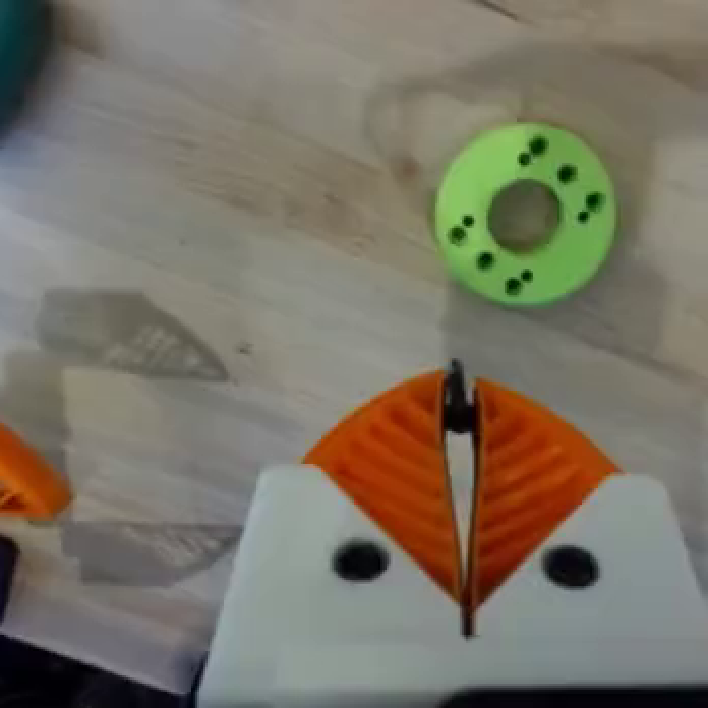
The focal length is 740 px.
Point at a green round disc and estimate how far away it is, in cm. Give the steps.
Location: (538, 153)
Edge pixels: (436, 214), (615, 214)
Apparent size = 615 - 436 = 179 px
Physical size ≈ 8.8 cm
Distance = focal length * physical size / apparent size = 740 * 8.8 / 179 = 36.4 cm
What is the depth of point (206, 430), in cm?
43.3
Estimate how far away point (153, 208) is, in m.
0.390
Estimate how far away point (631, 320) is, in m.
0.402
